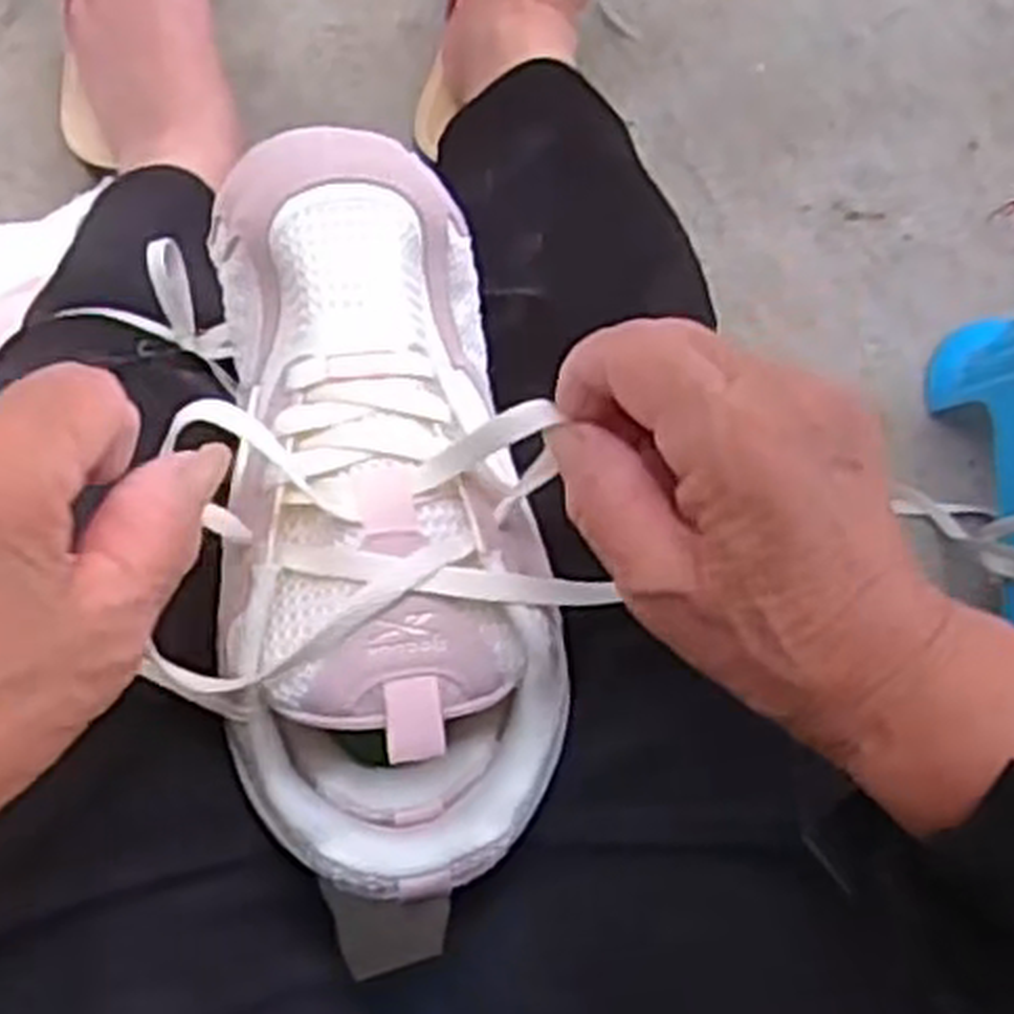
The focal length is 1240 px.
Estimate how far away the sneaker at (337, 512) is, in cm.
36.0
